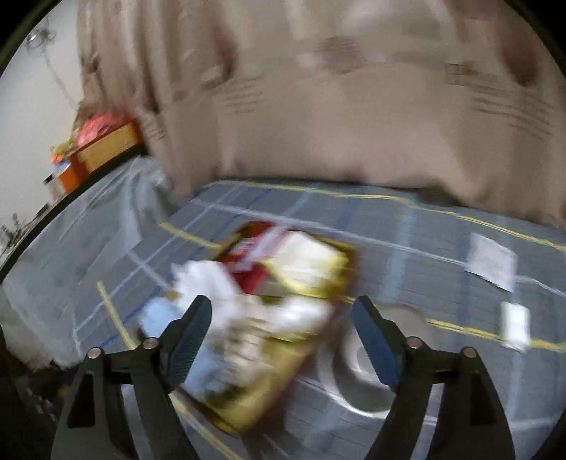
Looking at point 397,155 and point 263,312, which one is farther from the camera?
point 397,155

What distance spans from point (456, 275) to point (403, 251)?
0.292 ft

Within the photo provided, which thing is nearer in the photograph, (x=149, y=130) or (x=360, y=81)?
(x=360, y=81)

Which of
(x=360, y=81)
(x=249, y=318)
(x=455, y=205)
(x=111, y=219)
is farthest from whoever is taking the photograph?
(x=111, y=219)

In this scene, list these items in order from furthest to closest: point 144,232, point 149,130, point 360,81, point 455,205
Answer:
1. point 144,232
2. point 149,130
3. point 455,205
4. point 360,81

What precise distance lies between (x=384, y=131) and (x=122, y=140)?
3.006 feet

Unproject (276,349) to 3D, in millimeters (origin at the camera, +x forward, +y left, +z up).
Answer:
(209, 6, -114)

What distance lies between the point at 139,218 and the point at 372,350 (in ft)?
3.069

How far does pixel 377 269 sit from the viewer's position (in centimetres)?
27.1

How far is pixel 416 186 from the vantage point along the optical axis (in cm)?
34.9

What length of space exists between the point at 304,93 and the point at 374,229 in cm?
27.7

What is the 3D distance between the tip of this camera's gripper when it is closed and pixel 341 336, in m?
0.095

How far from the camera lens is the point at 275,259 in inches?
9.38

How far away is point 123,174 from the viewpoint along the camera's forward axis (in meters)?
0.690

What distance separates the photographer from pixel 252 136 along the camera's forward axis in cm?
45.4

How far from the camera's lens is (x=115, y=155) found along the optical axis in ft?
2.090

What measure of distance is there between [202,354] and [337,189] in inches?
15.12

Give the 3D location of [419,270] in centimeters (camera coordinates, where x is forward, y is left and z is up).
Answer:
(25.0, -18.6, -4.0)

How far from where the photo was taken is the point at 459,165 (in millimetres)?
270

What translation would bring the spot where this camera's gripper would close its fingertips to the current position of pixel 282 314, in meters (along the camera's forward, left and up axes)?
(0.076, 0.001, -0.036)

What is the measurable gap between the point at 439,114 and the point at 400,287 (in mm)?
292

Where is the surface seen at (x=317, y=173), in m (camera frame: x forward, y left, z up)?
(0.449, -0.076, 0.142)

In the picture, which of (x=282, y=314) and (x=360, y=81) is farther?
(x=360, y=81)

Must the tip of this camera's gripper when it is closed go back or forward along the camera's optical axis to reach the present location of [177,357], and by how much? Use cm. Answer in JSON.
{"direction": "back", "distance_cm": 6.0}

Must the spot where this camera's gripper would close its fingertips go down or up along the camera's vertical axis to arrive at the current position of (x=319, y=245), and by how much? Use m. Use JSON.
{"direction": "up", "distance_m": 0.030}

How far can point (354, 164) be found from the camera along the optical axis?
0.392 m

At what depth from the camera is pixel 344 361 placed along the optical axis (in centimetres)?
16.2
